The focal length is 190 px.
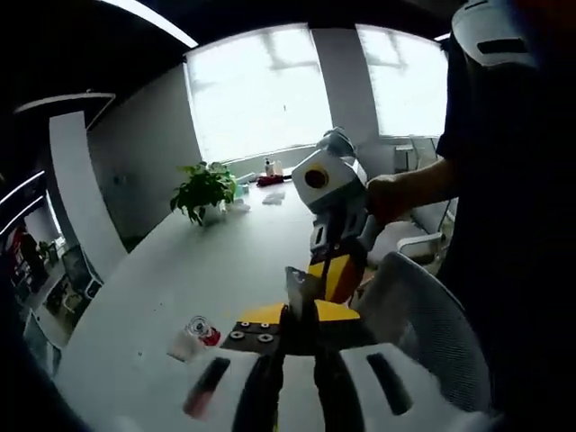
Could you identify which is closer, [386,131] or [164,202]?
[386,131]

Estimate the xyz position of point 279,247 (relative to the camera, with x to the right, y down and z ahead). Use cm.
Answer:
(-4.5, 11.9, 70.8)

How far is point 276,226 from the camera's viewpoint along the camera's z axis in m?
0.864

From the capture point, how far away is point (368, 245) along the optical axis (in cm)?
17.9

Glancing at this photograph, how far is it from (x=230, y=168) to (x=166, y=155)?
1.037m

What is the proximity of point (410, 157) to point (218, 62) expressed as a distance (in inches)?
115.74

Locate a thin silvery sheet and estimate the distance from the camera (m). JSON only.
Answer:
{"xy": [297, 286], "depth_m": 0.124}

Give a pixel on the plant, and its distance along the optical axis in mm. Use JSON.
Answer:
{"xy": [205, 187], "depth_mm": 918}

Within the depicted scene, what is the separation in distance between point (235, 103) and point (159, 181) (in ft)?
5.146

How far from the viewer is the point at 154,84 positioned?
1.693 metres

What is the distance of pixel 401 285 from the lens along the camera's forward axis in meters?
0.288

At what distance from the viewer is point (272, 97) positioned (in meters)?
2.030

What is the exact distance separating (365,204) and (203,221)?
0.973m

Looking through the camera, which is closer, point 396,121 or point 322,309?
point 322,309

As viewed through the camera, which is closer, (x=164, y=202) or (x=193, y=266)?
(x=193, y=266)

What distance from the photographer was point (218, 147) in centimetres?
227.1

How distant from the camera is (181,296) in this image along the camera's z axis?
1.741 feet

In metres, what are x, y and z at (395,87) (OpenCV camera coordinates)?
(1.458, -1.799, 1.906)

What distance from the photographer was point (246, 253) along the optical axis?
2.332 feet

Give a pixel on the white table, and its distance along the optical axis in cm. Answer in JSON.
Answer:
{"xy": [225, 252], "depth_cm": 73.9}
